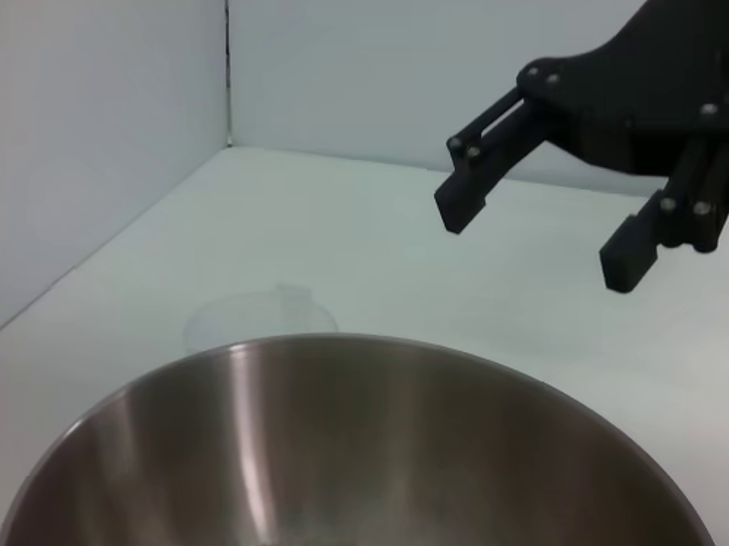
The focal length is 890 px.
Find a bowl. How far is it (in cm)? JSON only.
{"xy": [235, 457], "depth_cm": 38.6}
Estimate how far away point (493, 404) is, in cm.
36.7
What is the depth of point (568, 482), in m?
0.343
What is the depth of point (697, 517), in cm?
29.2
